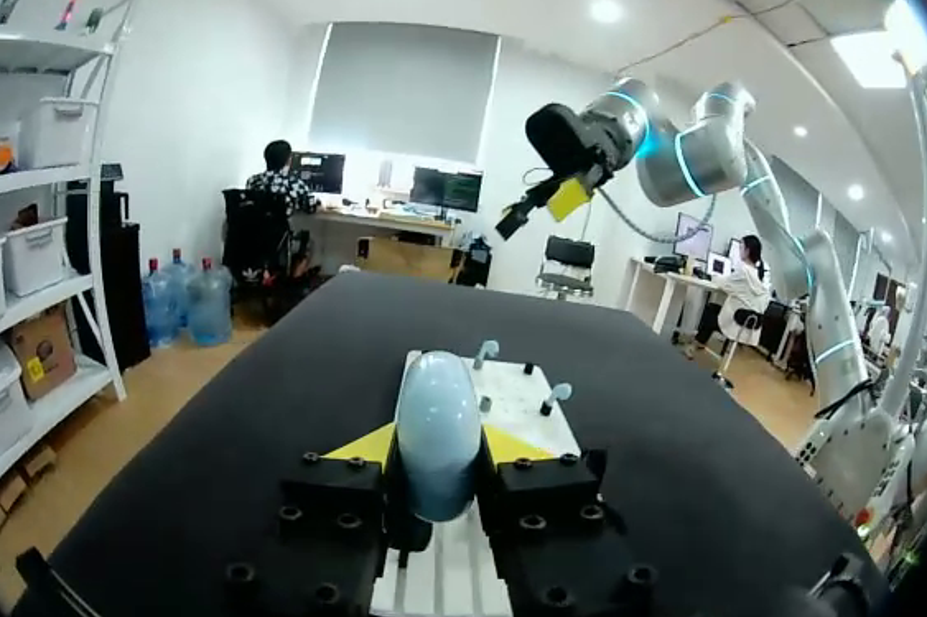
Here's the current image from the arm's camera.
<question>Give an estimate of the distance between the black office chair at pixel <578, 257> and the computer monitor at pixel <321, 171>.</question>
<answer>205.0 centimeters</answer>
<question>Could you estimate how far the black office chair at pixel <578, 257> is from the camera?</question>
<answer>205.7 centimeters</answer>
